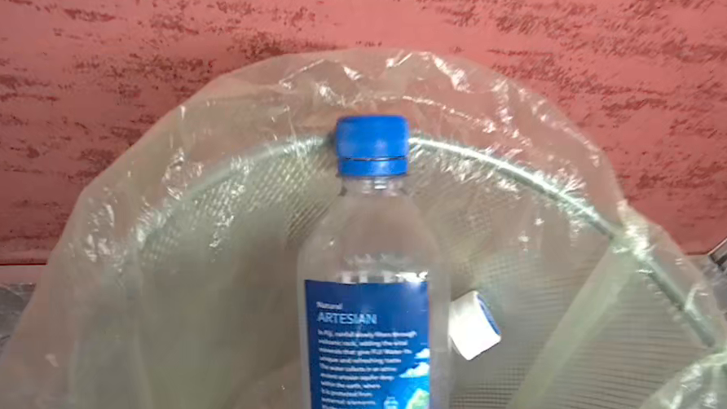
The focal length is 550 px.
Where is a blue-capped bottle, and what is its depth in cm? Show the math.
Location: (374, 270)
Edge pixels: (301, 325), (447, 324)
Span in the image = √((447 - 301)² + (325 - 324)²) = 146 px
Physical span ≈ 5.8 cm
Depth = focal length · physical span / span in the image = 550 · 5.8 / 146 = 21.8 cm
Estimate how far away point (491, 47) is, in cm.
41.5
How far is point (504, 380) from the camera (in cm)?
31.4
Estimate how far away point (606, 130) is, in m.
0.524
